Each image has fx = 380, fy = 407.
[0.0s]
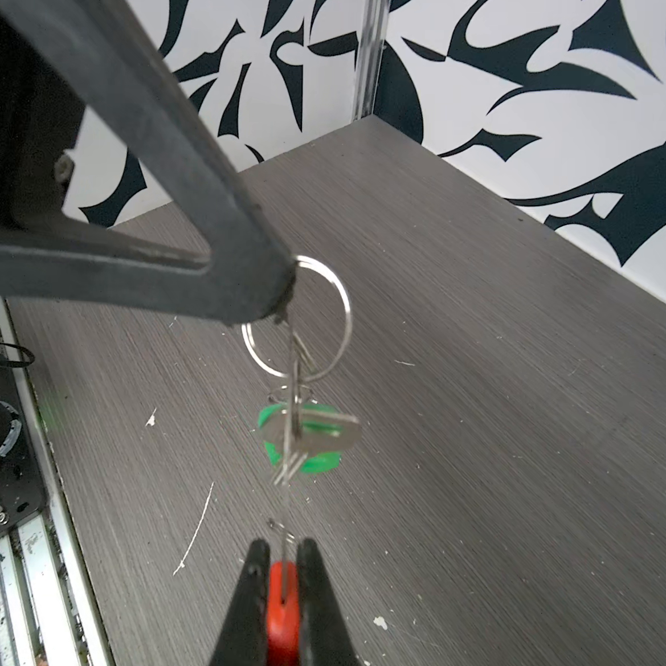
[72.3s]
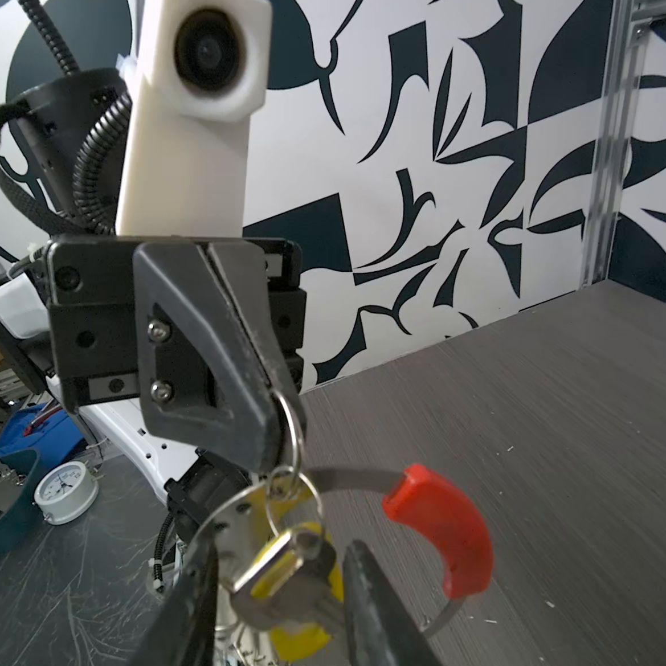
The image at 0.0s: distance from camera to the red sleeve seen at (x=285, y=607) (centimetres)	7
